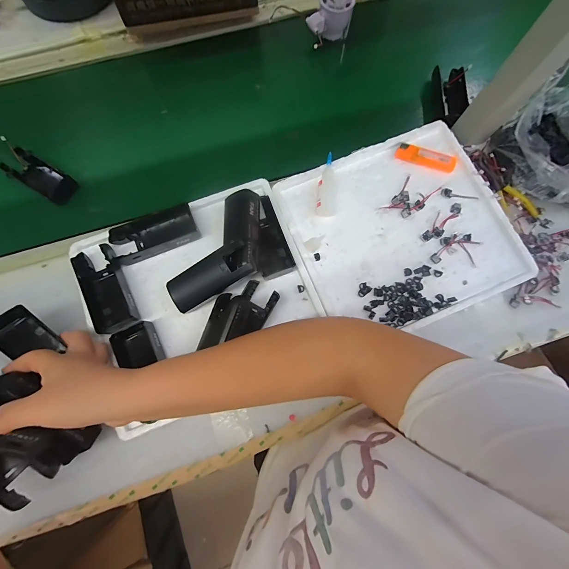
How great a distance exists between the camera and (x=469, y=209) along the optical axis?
0.39 m

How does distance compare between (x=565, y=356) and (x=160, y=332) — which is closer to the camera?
(x=160, y=332)

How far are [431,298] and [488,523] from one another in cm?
25.4

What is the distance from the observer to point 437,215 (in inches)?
15.15

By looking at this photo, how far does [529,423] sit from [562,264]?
1.137 ft

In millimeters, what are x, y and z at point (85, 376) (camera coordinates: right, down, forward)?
(-169, 78, 242)

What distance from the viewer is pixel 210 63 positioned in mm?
534

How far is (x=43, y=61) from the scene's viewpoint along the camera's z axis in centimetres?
46.8

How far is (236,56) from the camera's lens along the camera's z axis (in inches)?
21.25

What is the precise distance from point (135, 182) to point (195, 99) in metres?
0.20

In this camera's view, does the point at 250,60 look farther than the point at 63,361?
Yes

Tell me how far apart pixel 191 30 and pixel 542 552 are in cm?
72.5

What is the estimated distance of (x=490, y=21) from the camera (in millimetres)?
495

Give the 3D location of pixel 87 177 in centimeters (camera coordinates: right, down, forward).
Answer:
(-33.3, -18.1, 48.2)

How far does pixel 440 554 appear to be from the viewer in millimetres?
150

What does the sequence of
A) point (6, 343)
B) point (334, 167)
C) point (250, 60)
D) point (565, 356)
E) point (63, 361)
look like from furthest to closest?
1. point (565, 356)
2. point (250, 60)
3. point (334, 167)
4. point (6, 343)
5. point (63, 361)

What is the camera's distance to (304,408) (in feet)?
1.16

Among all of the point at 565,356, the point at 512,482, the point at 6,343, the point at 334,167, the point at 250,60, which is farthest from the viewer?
the point at 565,356

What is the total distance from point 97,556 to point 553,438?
0.86 m

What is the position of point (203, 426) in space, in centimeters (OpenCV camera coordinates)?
(-9.7, 17.1, 34.4)

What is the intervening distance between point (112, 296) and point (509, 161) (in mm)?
573

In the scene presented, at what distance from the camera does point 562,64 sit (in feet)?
1.10

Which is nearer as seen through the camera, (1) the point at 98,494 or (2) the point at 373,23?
(1) the point at 98,494
